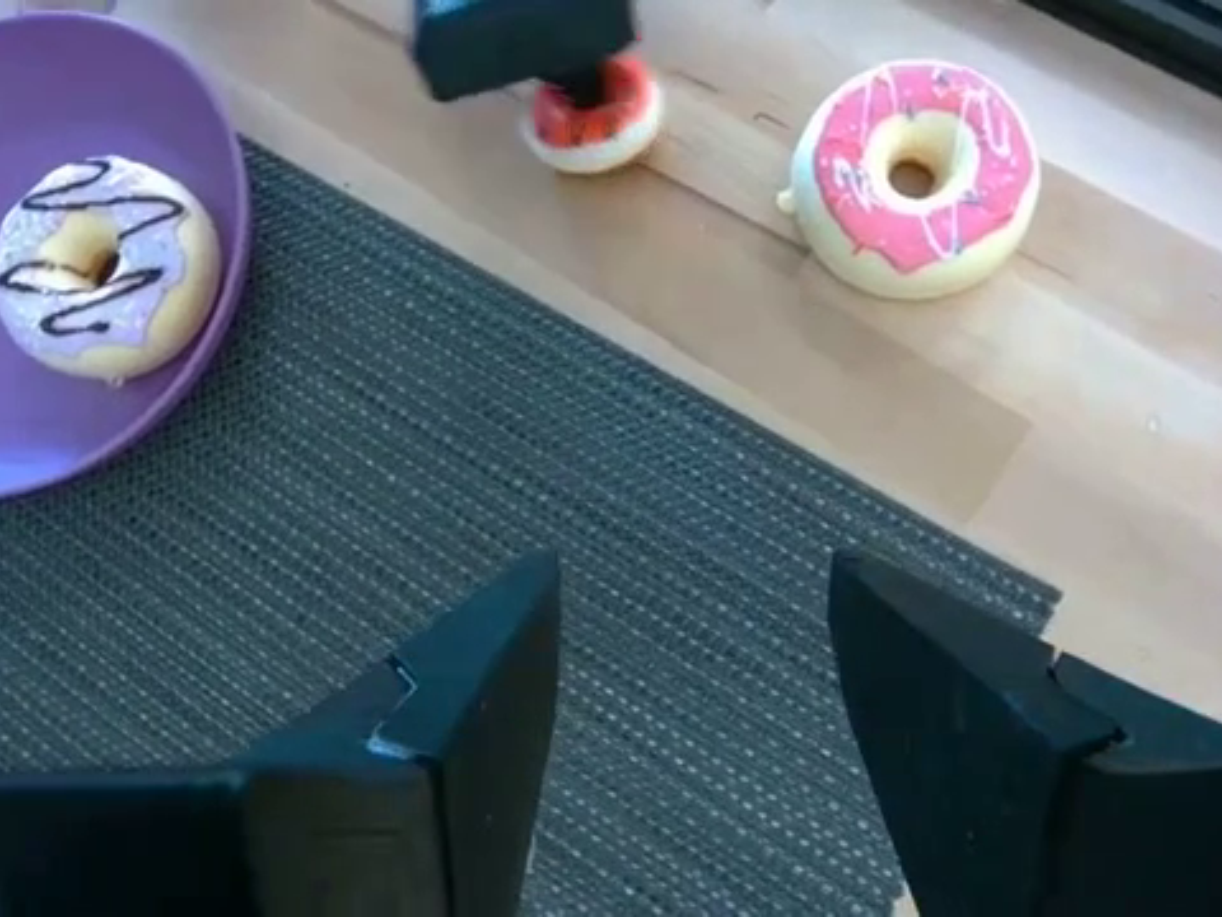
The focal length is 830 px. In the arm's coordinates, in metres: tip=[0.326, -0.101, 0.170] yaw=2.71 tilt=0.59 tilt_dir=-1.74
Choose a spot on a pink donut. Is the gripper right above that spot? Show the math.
Pink donut: pixel (917, 166)
Spot straight below the gripper: (753, 618)
Gap right in the image ≈ 0.062 m
Gap up in the image ≈ 0.159 m
Image right, in the arm's axes = (cos(yaw), sin(yaw)) = (cos(2.71), sin(2.71)) = (-0.908, 0.418)
Image up, in the arm's axes = (-sin(yaw), cos(yaw)) = (-0.418, -0.908)
Move = gap right · image right + gap up · image up = 0.062 · (-0.908, 0.418) + 0.159 · (-0.418, -0.908) = (-0.123, -0.118) m
New position = tip + move = (0.326, -0.101) + (-0.123, -0.118) = (0.203, -0.219) m
Distance to move = √((-0.123)² + (-0.118)²) = 0.170 m
Lined up (within 0.02 m)? 0.170 ≥ 0.02, so no
